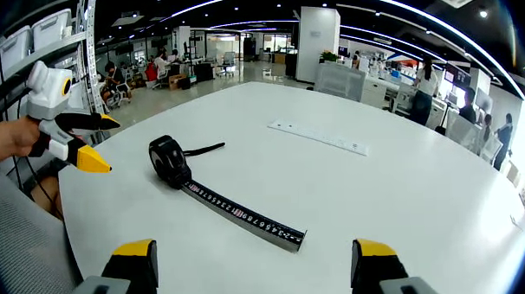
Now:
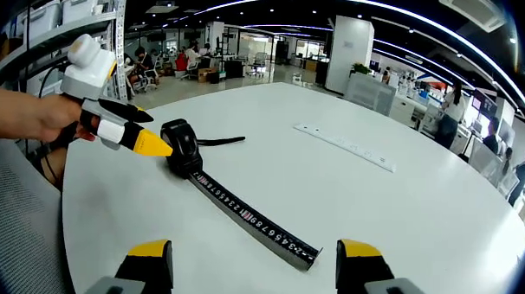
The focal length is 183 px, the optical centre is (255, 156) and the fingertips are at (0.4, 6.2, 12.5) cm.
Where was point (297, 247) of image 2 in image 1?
[285, 233]
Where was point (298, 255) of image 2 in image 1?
[287, 239]
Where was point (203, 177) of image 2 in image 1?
[194, 186]
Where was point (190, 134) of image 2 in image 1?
[177, 149]
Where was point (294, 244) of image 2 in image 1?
[283, 230]
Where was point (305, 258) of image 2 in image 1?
[293, 241]
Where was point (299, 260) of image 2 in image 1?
[289, 243]
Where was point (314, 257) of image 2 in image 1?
[301, 239]
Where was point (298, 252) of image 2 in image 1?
[287, 236]
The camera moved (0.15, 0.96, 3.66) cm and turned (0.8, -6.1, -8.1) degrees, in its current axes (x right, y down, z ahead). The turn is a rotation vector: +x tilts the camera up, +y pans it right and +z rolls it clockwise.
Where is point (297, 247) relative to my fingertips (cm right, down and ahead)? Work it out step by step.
In image 1: (285, 233)
Lens distortion: too large to triangulate
Depth by eye ≈ 18.3 cm
Right of the camera ≈ 4.7 cm
Down from the camera ≈ 10.2 cm
Offset = (right, down, depth) − fingertips = (4.7, 10.2, 18.3) − (0.4, 6.2, 12.5) = (4.3, 4.0, 5.8) cm
Is that point where the fingertips would close? no
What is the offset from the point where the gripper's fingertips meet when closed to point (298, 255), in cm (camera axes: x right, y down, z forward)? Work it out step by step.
In image 1: (287, 239)
Lens distortion: too large to triangulate
Depth by eye ≈ 17.5 cm
Right of the camera ≈ 4.6 cm
Down from the camera ≈ 10.8 cm
Offset = (right, down, depth) − fingertips = (4.6, 10.8, 17.5) − (0.4, 6.2, 12.5) = (4.2, 4.6, 5.0) cm
Is that point where the fingertips would close? no
